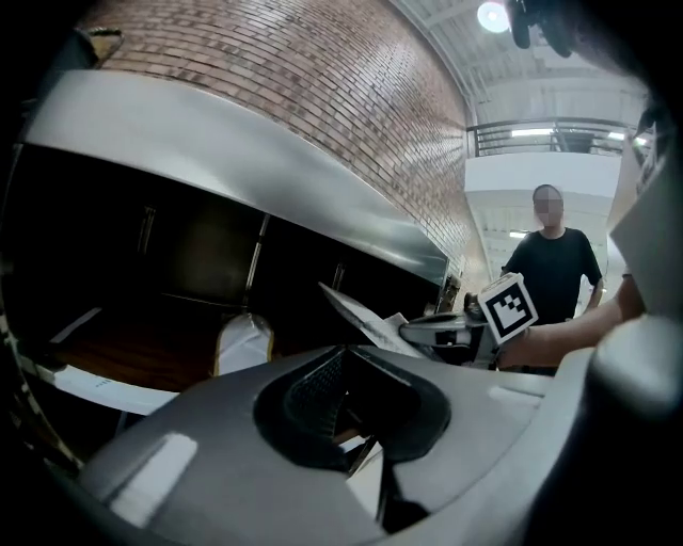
<question>Depth of the point at (448, 346) from the viewer?
[a] 7.3 inches [b] 3.6 inches [c] 0.9 inches [d] 1.7 inches</question>
<answer>a</answer>
<question>If I'm looking through this camera, how far away is the point at (482, 196)?
[a] 65.5 inches [b] 35.3 inches [c] 121.4 inches [d] 19.0 inches</question>
<answer>a</answer>
<question>Who is nearer to the camera, the point at (453, 148) or the point at (200, 235)?
[a] the point at (453, 148) [b] the point at (200, 235)</question>
<answer>b</answer>
<question>Tell me the distance from the camera to the point at (434, 352).
[a] 5.1 inches [b] 3.2 inches [c] 8.3 inches [d] 13.3 inches</question>
<answer>c</answer>
<question>How far from the camera would you say the point at (213, 279) is?
[a] 16.6 inches [b] 30.2 inches [c] 55.1 inches</question>
<answer>a</answer>
<question>What depth does the camera see the point at (209, 258) at?
[a] 125.3 inches [b] 16.1 inches [c] 31.9 inches [d] 63.2 inches</question>
<answer>b</answer>
<question>Using depth, how far is the point at (453, 148) from the point at (482, 196)?
[a] 30.5 inches [b] 16.6 inches</question>
<answer>a</answer>
